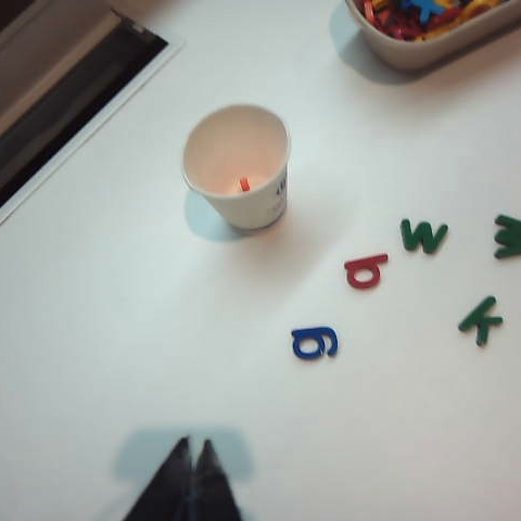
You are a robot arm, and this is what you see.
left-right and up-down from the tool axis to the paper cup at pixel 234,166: 1 mm to the right and 40 mm down
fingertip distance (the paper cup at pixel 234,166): 306 mm
